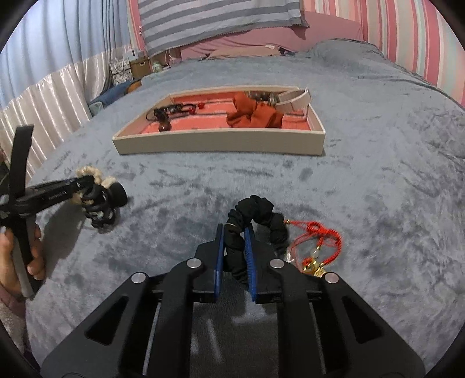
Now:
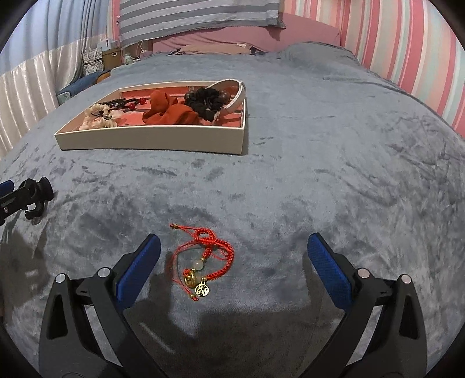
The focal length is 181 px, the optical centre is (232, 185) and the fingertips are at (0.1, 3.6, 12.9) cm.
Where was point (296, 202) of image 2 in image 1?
[374, 195]
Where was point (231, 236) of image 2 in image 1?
[335, 226]
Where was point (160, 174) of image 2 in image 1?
[257, 176]
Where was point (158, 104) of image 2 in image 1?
[243, 107]
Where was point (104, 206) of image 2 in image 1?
[205, 209]
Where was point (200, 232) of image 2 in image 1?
[311, 225]
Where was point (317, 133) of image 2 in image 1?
[372, 133]
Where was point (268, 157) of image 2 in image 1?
[343, 157]
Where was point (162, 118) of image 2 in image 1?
[252, 121]
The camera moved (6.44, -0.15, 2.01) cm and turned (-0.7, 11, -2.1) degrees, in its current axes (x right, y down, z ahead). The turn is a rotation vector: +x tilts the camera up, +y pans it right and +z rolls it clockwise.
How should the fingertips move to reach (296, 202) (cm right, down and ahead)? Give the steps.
Match in image 1: (374, 195)
Lens distortion: too large to triangulate
Depth ≈ 16.2 cm
Right of the camera ≈ 6.0 cm
Down from the camera ≈ 1.7 cm
Offset = (right, down, depth) - fingertips = (6.0, 1.7, 16.2) - (0.1, 3.6, 12.9) = (5.9, -1.9, 3.3) cm
If I closed now, would that point be between the fingertips? no
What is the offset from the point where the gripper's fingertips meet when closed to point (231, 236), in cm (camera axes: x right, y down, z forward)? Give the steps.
Match in image 1: (335, 226)
Lens distortion: too large to triangulate
Depth ≈ 13.8 cm
Right of the camera = (x - centre x) * depth / focal length = (231 - 232) * 13.8 / 181 = -0.1 cm
Down from the camera = (y - centre y) * depth / focal length = (236 - 185) * 13.8 / 181 = 3.9 cm
Offset = (right, down, depth) - fingertips = (-0.1, 3.9, 13.8) - (0.1, 3.6, 12.9) = (-0.2, 0.3, 0.9) cm
If I closed now, would that point be between the fingertips? maybe
